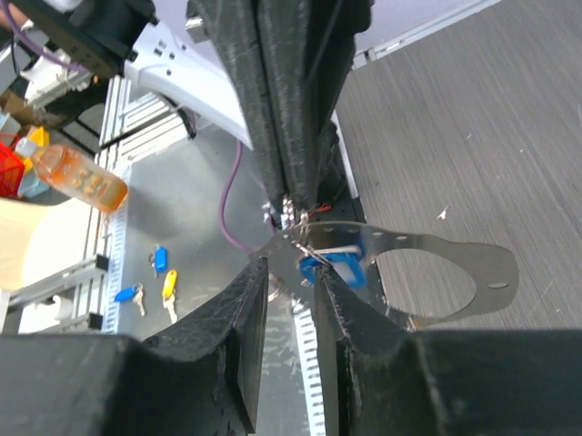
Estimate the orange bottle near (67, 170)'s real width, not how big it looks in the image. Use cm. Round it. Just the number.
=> 8
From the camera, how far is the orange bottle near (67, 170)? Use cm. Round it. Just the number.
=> 70
